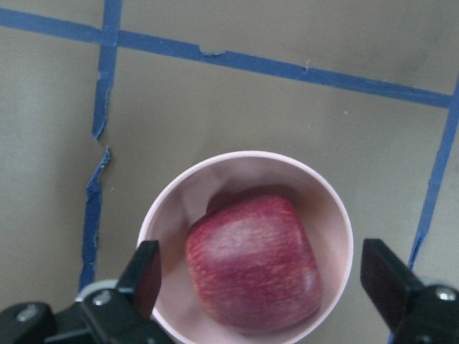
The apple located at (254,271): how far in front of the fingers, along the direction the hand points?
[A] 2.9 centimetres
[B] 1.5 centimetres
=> B
